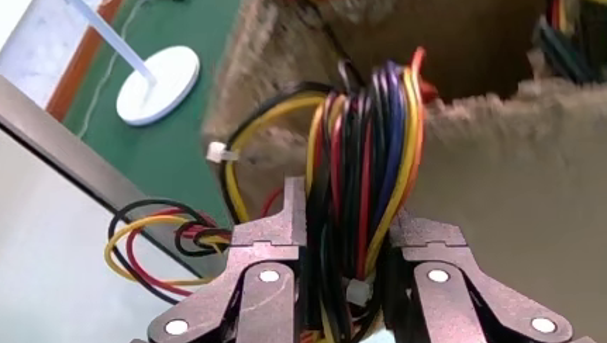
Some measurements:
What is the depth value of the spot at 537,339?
9.2 cm
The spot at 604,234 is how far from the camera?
15.0 cm
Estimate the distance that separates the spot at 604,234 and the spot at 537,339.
7.1 cm
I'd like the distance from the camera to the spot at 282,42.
21.8 cm
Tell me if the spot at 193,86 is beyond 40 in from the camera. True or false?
true
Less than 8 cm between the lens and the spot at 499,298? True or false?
false
